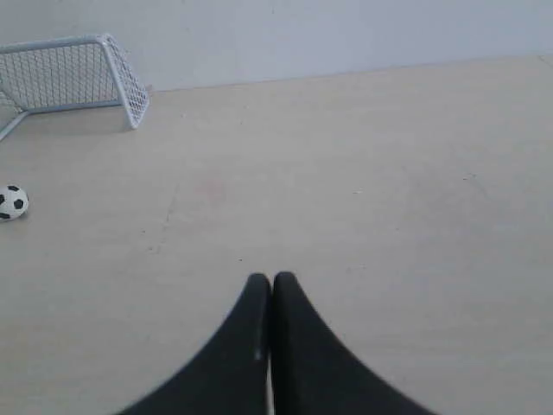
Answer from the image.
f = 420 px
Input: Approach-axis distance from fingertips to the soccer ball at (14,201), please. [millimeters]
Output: 300 millimeters
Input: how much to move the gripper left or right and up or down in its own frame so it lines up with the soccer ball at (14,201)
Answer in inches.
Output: 10.1 inches to the left, then 3.5 inches down
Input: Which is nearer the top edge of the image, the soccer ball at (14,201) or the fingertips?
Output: the soccer ball at (14,201)
